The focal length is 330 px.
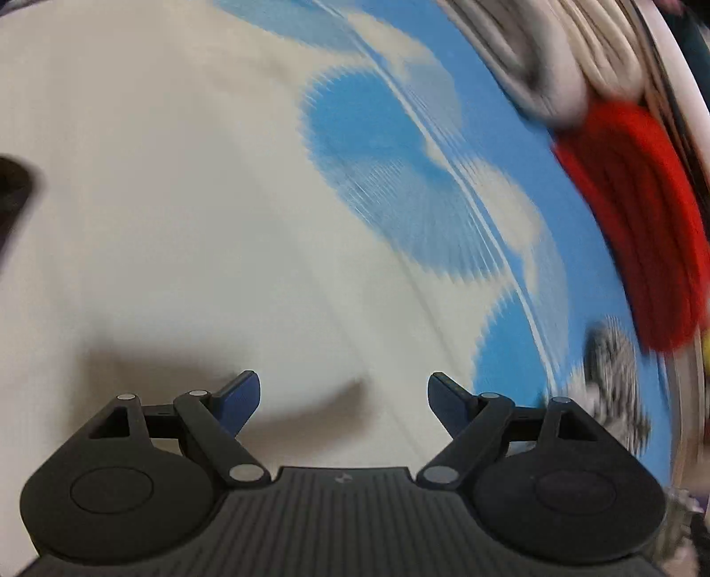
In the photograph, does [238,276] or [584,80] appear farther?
[584,80]

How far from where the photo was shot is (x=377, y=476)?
0.060m

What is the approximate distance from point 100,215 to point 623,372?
0.679 metres

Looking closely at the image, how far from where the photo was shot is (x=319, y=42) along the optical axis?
0.293m

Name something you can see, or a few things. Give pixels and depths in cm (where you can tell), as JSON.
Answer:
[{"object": "folded red knit", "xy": [644, 222]}, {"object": "striped garment", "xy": [615, 391], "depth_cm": 37.6}]

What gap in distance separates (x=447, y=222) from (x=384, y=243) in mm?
83

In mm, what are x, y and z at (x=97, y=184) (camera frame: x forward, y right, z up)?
(163, -167, 77)

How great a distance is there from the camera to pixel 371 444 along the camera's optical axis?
0.205m

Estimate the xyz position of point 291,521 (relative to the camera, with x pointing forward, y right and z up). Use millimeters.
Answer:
(47, -10, -38)

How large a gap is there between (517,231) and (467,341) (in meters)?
0.180

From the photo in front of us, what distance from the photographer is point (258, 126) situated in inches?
9.02

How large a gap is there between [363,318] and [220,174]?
14.3 cm

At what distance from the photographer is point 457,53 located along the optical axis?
0.451 meters

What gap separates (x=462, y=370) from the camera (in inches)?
10.07

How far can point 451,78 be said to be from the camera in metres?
0.405

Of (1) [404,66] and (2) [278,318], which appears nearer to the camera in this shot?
(2) [278,318]

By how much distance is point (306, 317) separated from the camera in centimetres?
20.9

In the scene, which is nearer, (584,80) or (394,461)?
(394,461)
